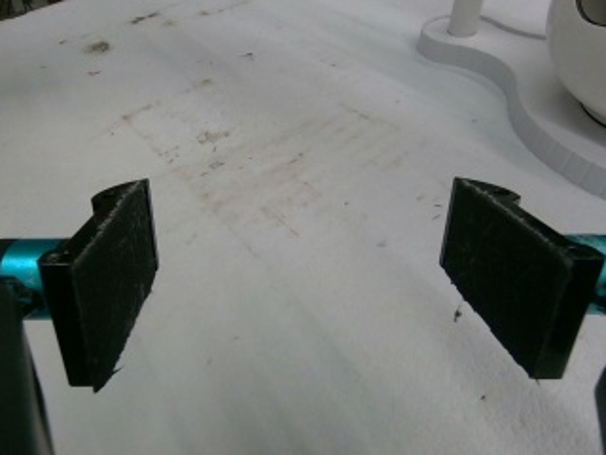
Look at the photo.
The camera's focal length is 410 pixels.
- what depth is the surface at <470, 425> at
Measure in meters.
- ~0.144 m
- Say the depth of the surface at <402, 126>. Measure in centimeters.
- ~26.3 cm
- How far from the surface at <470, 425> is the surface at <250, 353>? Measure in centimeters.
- ~8.2 cm
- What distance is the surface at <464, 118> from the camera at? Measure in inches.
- ~10.4 in
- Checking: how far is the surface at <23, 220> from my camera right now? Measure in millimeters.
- ~224 mm
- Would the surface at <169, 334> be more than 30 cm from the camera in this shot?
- No
